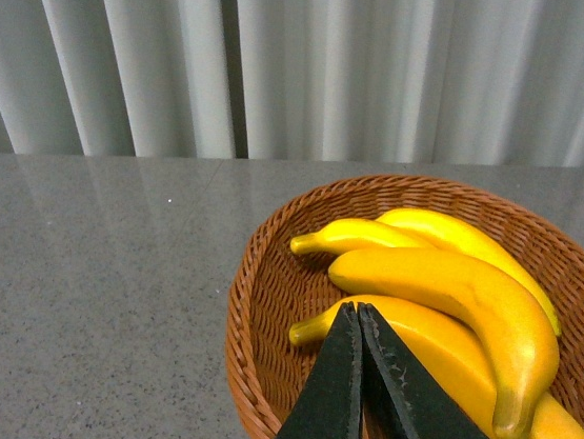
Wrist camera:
Quick one: depth of pixel <33, 156>?

about 0.650 metres

Depth estimate for pixel <139, 239>, please.

about 0.446 metres

Can you measure pixel <504, 422> to pixel <256, 413>?

about 0.119 metres

which is nearer, pixel <256, 413> or pixel <572, 414>

pixel <256, 413>

In three-dimensional space, how far apart are pixel <139, 239> and pixel <572, 414>?

about 0.400 metres

How far into the scene is pixel <504, 422>, counting from the camera?

about 0.196 metres

Is pixel <421, 64> located more distant from the camera compared to pixel <390, 216>? Return a boolean.

true

